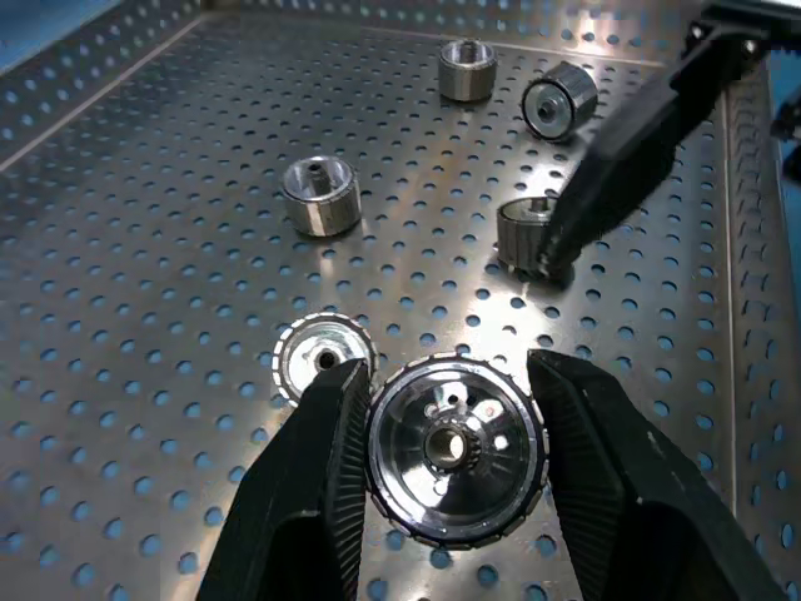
Prompt: what depth is the metal roller at pixel (468, 61) at
Measure in cm. Just the number.
Response: 30.8

Prompt: For a two-finger grasp, how wide is the metal roller at pixel (468, 61) (cm)? Just the number.
Response: 3.5

